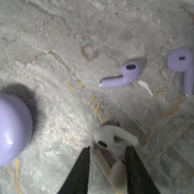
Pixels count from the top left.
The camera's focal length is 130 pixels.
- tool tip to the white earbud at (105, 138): 13 millimetres.
